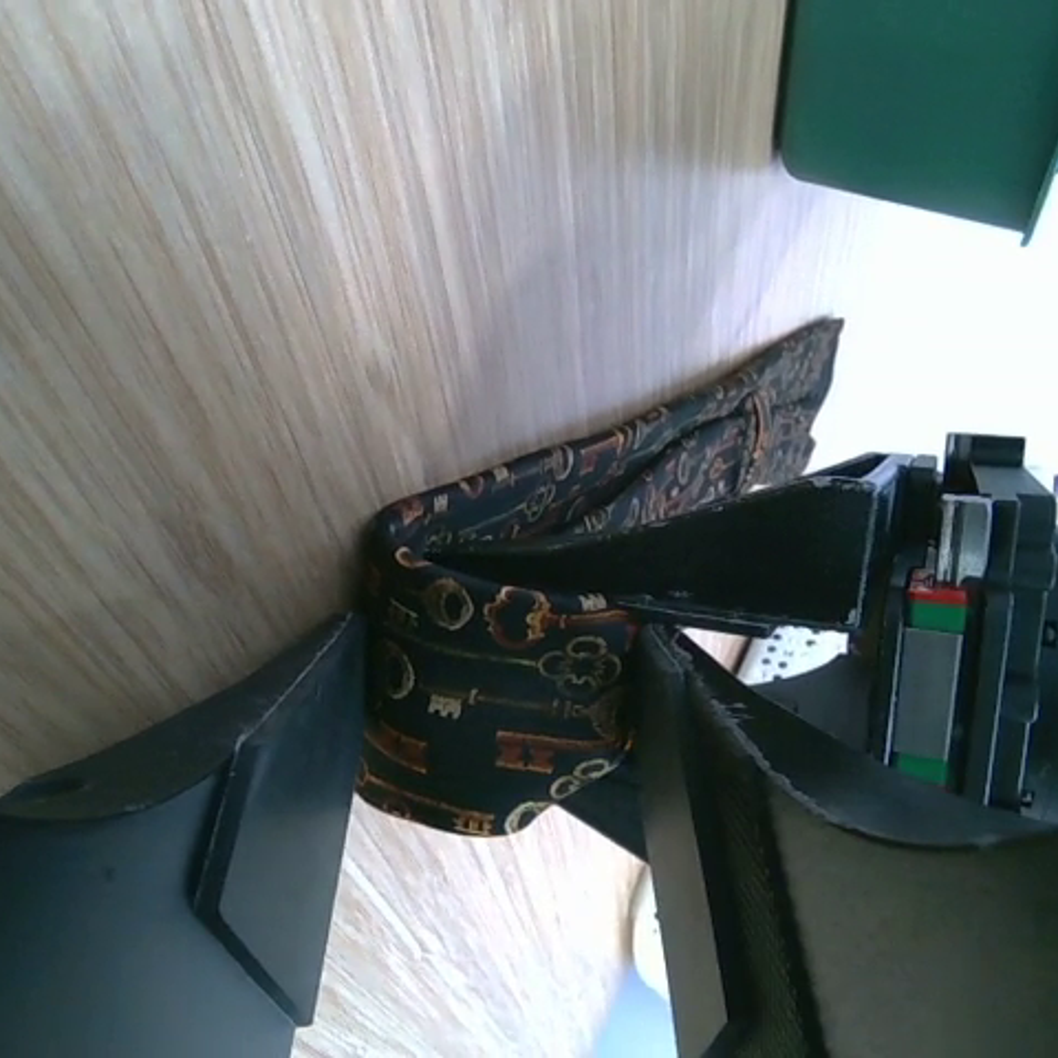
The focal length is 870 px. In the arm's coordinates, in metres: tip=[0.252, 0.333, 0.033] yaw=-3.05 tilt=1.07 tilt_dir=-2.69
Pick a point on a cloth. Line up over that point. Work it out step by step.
Cloth: pixel (497, 682)
Spot straight below the gripper: (384, 591)
Gap right in the picture ≈ -0.011 m (as if seen from straight overhead; perspective puts the point's pixel right of the landing spot)
Gap up in the picture ≈ 0.001 m
Picture right, in the arm's axes = (cos(yaw), sin(yaw)) = (cos(-3.05), sin(-3.05)) = (-0.996, -0.091)
Picture up, in the arm's axes = (-sin(yaw), cos(yaw)) = (0.091, -0.996)
Move = gap right × picture right + gap up × picture up = -0.011 × (-0.996, -0.091) + 0.001 × (0.091, -0.996) = (0.011, 0.000) m
Target = tip + move = (0.252, 0.333) + (0.011, 0.000) = (0.263, 0.333) m
Distance to move = √(0.011² + 0.000²) = 0.011 m
Lined up before the move (within 0.02 m)? 0.011 < 0.02, so yes
